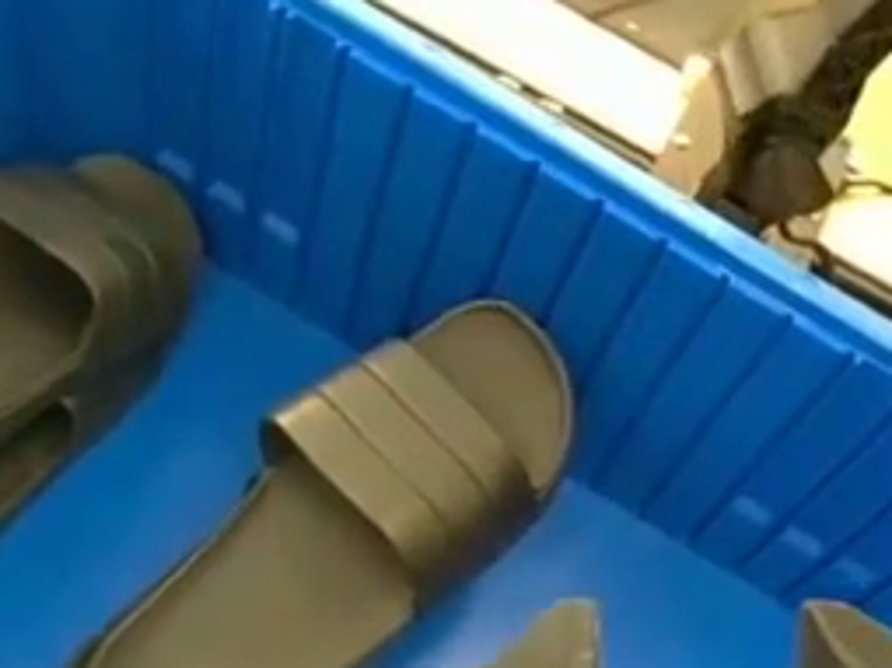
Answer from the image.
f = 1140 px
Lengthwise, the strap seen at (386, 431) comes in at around 10.1 centimetres.
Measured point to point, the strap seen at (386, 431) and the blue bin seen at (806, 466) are 20.7 centimetres apart.
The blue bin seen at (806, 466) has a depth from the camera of 55.7 centimetres.
